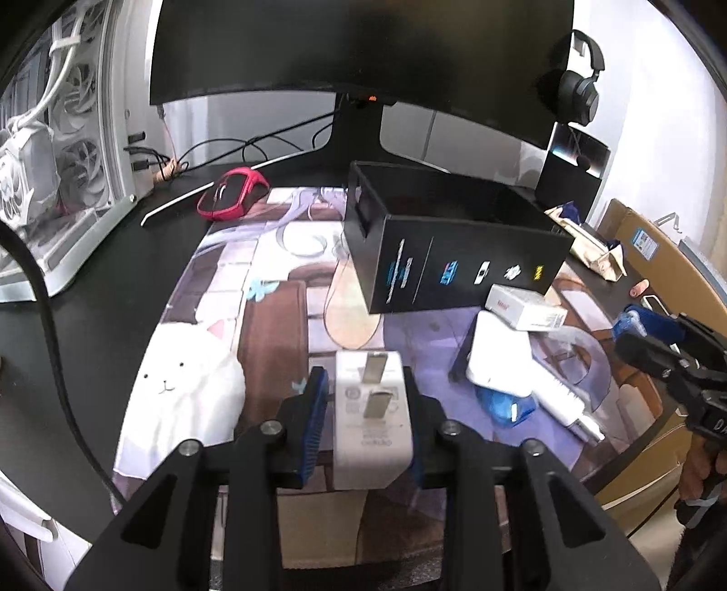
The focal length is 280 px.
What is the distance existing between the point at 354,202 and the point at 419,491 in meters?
0.201

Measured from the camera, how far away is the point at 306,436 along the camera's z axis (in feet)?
0.257

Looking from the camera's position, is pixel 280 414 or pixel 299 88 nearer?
pixel 280 414

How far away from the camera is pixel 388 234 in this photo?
5.87 inches

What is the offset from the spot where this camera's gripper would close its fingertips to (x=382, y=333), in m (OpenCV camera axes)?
(0.014, -0.014, 0.049)

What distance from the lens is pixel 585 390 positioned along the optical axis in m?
0.154

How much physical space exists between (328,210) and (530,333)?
244 millimetres

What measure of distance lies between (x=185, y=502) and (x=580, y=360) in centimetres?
26.2

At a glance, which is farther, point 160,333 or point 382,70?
point 382,70

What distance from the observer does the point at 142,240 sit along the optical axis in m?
0.235

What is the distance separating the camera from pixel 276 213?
0.292 metres

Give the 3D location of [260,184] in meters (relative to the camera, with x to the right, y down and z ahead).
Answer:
(-0.124, -0.146, 0.307)

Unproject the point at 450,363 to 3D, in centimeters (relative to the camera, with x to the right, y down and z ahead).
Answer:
(5.6, 3.9, 16.7)

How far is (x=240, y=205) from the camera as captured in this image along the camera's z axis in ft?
0.862

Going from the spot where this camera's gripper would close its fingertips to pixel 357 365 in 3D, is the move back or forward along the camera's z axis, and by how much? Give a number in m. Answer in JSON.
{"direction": "back", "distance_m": 0.032}

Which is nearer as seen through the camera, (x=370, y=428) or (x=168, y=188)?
(x=370, y=428)

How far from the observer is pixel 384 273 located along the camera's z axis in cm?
16.7

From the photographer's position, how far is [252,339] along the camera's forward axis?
0.163 metres

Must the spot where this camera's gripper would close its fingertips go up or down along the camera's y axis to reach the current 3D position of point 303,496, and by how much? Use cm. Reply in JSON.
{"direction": "down", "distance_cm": 5.2}

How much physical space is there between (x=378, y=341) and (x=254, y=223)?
0.189 meters

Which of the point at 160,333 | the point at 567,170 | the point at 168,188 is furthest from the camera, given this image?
the point at 567,170

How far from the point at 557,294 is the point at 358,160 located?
40.1 cm

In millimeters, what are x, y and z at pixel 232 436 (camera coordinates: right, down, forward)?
(-64, 67, 116)

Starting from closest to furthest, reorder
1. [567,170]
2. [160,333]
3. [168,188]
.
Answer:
[160,333] < [168,188] < [567,170]

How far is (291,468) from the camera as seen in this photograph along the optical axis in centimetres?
6.6

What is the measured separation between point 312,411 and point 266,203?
288 millimetres

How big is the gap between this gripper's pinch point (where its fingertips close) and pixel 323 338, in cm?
4.8
